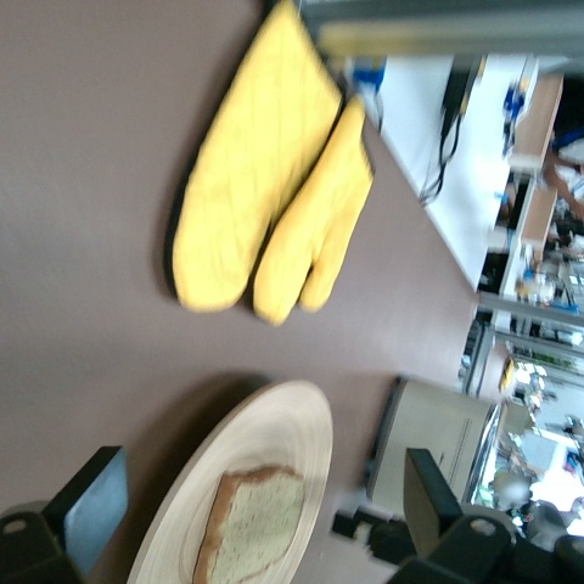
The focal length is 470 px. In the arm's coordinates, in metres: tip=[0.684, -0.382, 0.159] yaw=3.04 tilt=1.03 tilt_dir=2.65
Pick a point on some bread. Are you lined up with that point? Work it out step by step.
Bread: pixel (257, 507)
Spot straight below the gripper: (11, 353)
Error right in the picture ≈ 0.169 m
Error up in the picture ≈ -0.261 m
Picture right, in the arm's axes = (cos(yaw), sin(yaw)) = (cos(3.04), sin(3.04)) = (-0.995, 0.101)
Picture up, in the arm's axes = (-sin(yaw), cos(yaw)) = (-0.101, -0.995)
Move = error right × picture right + error up × picture up = 0.169 × (-0.995, 0.101) + (-0.261) × (-0.101, -0.995) = (-0.142, 0.277) m
Target = tip + move = (0.684, -0.382) + (-0.142, 0.277) = (0.542, -0.105) m
Length of the move = √((-0.142)² + 0.277²) = 0.311 m
Lined up (within 0.02 m)? 0.311 ≥ 0.02, so no
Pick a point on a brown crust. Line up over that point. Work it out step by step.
Brown crust: pixel (259, 475)
Spot straight below the gripper: (11, 353)
Error right in the picture ≈ 0.179 m
Error up in the picture ≈ -0.225 m
Picture right, in the arm's axes = (cos(yaw), sin(yaw)) = (cos(3.04), sin(3.04)) = (-0.995, 0.101)
Picture up, in the arm's axes = (-sin(yaw), cos(yaw)) = (-0.101, -0.995)
Move = error right × picture right + error up × picture up = 0.179 × (-0.995, 0.101) + (-0.225) × (-0.101, -0.995) = (-0.155, 0.242) m
Target = tip + move = (0.684, -0.382) + (-0.155, 0.242) = (0.529, -0.140) m
Length of the move = √((-0.155)² + 0.242²) = 0.287 m
Lined up already (within 0.02 m)? 0.287 ≥ 0.02, so no
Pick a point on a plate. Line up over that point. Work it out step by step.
Plate: pixel (281, 426)
Spot straight below the gripper: (11, 353)
Error right in the picture ≈ 0.219 m
Error up in the picture ≈ -0.193 m
Picture right, in the arm's axes = (cos(yaw), sin(yaw)) = (cos(3.04), sin(3.04)) = (-0.995, 0.101)
Picture up, in the arm's axes = (-sin(yaw), cos(yaw)) = (-0.101, -0.995)
Move = error right × picture right + error up × picture up = 0.219 × (-0.995, 0.101) + (-0.193) × (-0.101, -0.995) = (-0.198, 0.214) m
Target = tip + move = (0.684, -0.382) + (-0.198, 0.214) = (0.486, -0.168) m
Length of the move = √((-0.198)² + 0.214²) = 0.292 m
Lined up already (within 0.02 m)? 0.292 ≥ 0.02, so no
